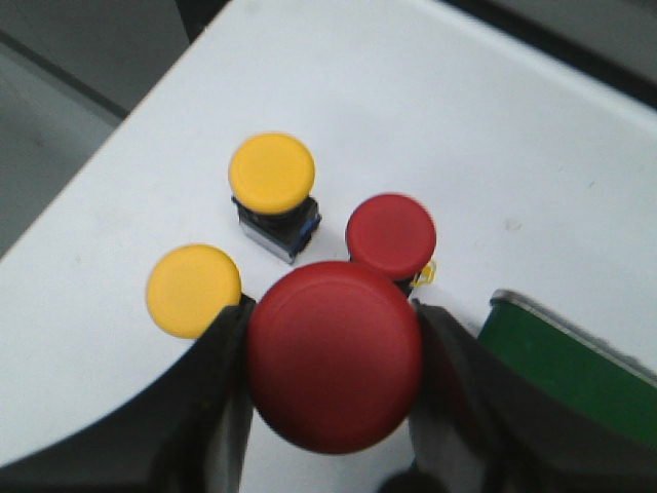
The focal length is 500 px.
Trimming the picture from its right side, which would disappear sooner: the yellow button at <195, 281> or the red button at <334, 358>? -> The red button
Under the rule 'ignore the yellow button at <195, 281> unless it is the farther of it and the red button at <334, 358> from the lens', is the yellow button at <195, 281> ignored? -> No
